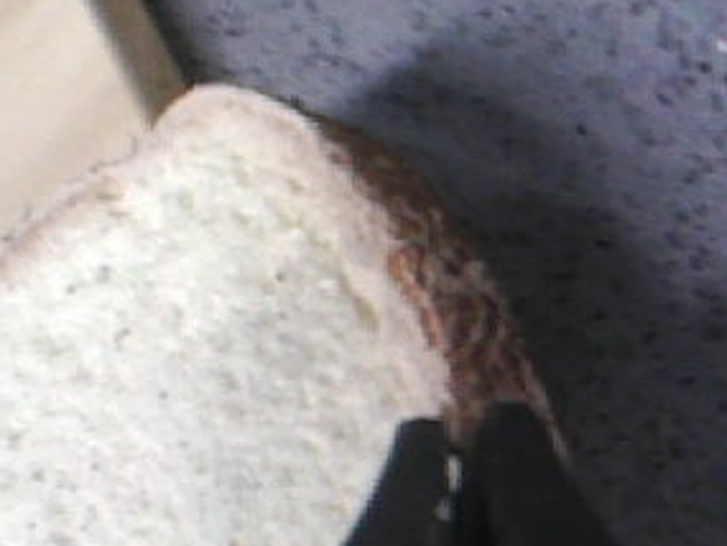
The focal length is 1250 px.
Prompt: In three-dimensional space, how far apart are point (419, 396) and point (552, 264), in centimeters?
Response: ~4.9 cm

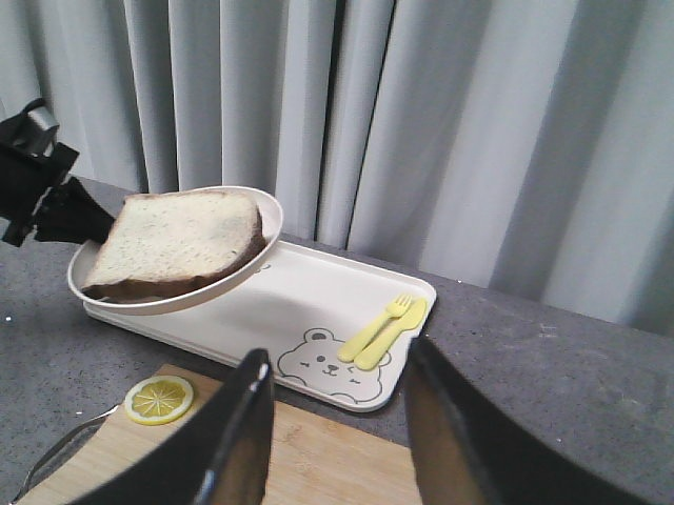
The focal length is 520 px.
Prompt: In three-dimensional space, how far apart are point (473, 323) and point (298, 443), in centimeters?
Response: ~30.2 cm

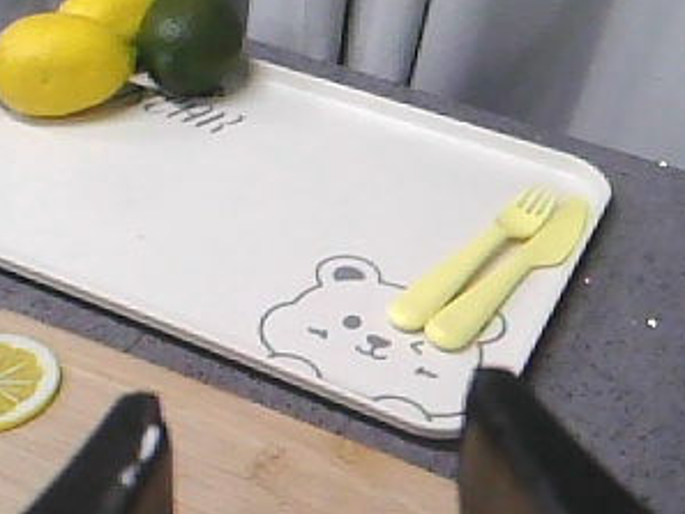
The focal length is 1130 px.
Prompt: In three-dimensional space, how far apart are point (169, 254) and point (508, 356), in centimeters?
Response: ~18.2 cm

